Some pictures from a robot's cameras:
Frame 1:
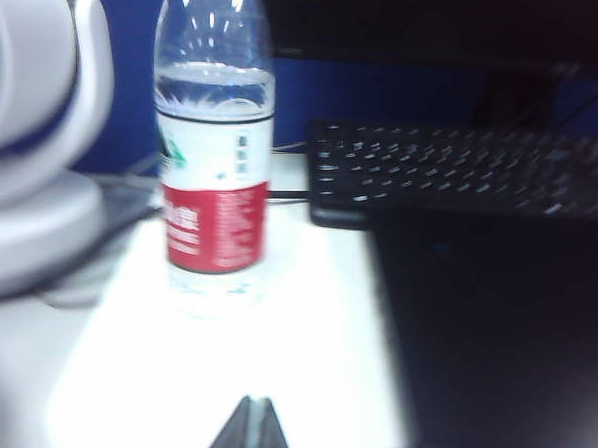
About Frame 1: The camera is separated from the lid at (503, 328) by 0.275 m.
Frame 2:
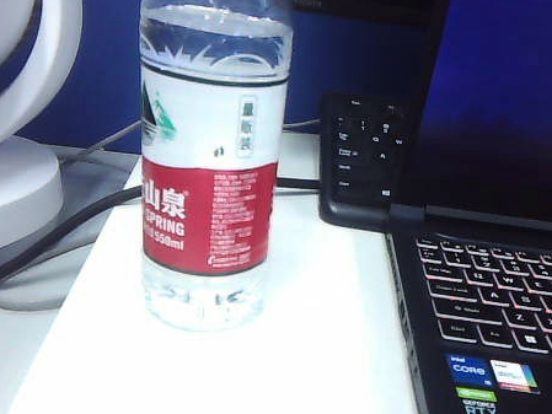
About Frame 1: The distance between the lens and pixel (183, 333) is 0.271 m.
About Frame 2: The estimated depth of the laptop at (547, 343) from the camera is 0.275 m.
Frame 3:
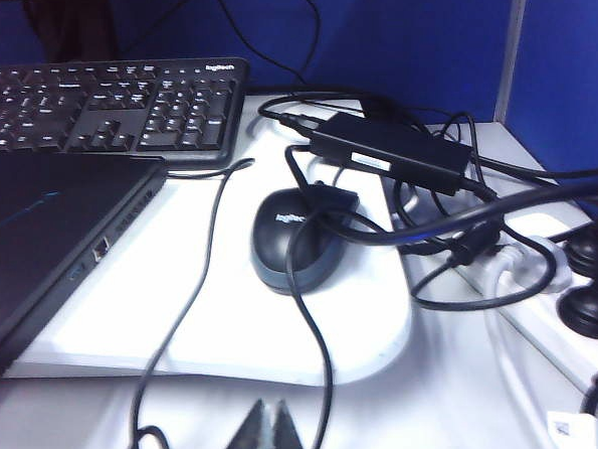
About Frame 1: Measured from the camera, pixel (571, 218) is 0.418 m away.
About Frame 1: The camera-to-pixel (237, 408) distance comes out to 0.088 m.
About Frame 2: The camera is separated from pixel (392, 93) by 0.604 m.
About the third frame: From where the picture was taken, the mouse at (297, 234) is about 0.239 m away.
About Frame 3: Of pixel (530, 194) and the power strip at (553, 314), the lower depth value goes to pixel (530, 194).
